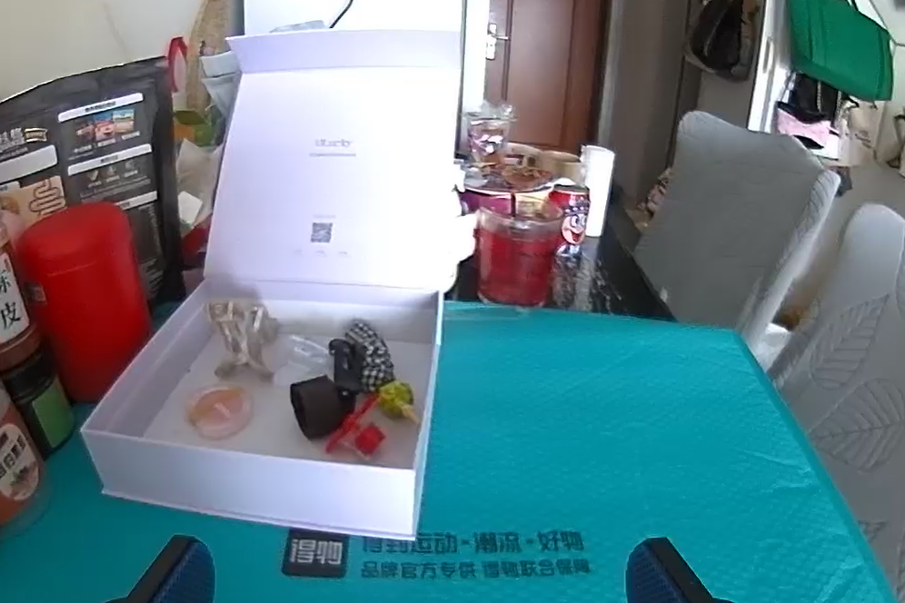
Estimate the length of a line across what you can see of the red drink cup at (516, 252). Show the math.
Actual span: about 7.8 cm
Edges: (477, 251), (555, 254)
Apparent span = sqrt((555 - 477)^2 + (254 - 251)^2) = 78 px
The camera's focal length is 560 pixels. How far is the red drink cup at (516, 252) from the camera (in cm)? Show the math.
Distance from the camera = focal length * actual span / apparent span = 560 * 7.8 / 78 = 56.0 cm
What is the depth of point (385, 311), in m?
0.488
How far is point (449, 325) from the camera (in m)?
0.530
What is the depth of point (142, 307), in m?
0.430
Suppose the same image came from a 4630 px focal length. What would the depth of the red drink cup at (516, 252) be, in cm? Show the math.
Distance from the camera = focal length * actual span / apparent span = 4630 * 7.8 / 78 = 463.0 cm
